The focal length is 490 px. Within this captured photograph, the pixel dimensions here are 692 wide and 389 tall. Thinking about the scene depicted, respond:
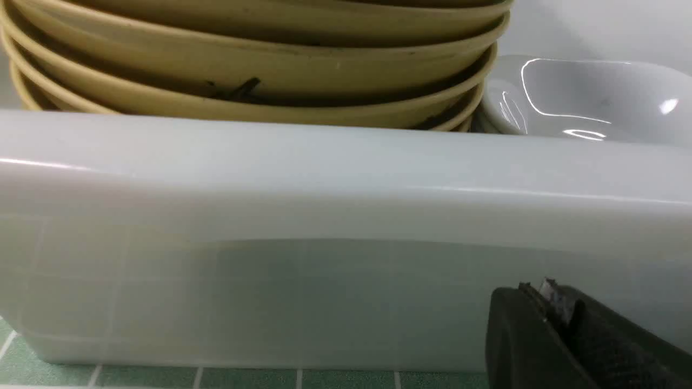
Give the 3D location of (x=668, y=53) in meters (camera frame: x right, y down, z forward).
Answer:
(0.184, -0.085, 0.282)

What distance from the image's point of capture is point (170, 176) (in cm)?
10.4

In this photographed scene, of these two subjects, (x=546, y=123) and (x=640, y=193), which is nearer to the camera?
(x=640, y=193)

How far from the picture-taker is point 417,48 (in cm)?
14.3

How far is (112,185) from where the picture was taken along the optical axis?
0.104 meters

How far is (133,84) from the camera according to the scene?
0.127m

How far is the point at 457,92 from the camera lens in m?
0.169

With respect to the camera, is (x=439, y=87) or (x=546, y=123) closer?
(x=439, y=87)

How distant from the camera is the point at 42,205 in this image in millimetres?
108

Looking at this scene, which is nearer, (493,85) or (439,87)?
(439,87)

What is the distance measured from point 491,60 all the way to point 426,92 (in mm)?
41

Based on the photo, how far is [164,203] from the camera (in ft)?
0.347

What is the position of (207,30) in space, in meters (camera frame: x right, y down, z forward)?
(-0.035, -0.042, 0.122)

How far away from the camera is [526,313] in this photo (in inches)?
3.94

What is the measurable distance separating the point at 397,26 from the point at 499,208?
0.060 m

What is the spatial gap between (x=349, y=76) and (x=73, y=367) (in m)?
0.137

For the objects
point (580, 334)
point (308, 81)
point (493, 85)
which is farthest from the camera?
point (493, 85)

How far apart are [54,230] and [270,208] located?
53 millimetres

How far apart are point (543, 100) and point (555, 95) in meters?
0.011

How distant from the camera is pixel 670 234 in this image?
4.42 inches

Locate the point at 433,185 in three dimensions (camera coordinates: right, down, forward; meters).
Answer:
(0.018, -0.003, 0.106)

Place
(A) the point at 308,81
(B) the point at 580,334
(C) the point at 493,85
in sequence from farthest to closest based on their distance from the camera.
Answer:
(C) the point at 493,85 → (A) the point at 308,81 → (B) the point at 580,334

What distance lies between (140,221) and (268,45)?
5.2 centimetres
